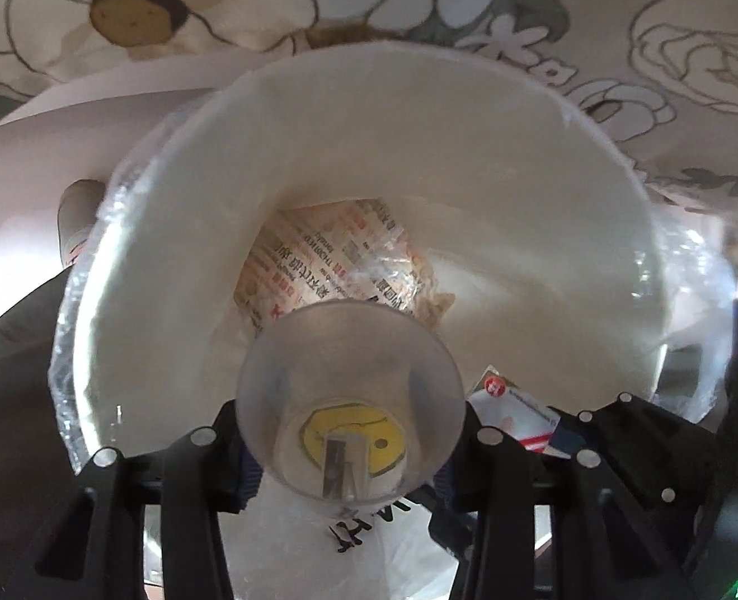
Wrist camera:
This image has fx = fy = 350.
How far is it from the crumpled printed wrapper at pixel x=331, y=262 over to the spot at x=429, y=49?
288 mm

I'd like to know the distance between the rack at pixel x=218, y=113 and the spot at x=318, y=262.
no rack in this image

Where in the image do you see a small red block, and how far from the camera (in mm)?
no small red block in view

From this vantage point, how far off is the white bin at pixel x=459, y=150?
115 mm

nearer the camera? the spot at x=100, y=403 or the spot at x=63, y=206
the spot at x=100, y=403

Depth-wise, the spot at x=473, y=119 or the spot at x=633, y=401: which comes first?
the spot at x=473, y=119

